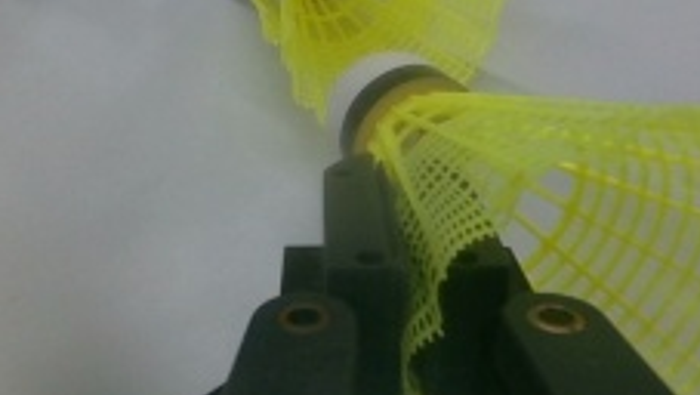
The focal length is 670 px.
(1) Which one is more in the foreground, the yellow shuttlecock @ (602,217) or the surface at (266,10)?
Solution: the yellow shuttlecock @ (602,217)
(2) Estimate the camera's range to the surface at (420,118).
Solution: 10.8 centimetres
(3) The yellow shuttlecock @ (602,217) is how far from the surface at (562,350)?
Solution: 6.7 centimetres
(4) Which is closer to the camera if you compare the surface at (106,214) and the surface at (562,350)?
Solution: the surface at (562,350)
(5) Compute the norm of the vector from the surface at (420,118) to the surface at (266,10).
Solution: 9.5 centimetres
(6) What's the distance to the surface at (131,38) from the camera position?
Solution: 23.2 centimetres
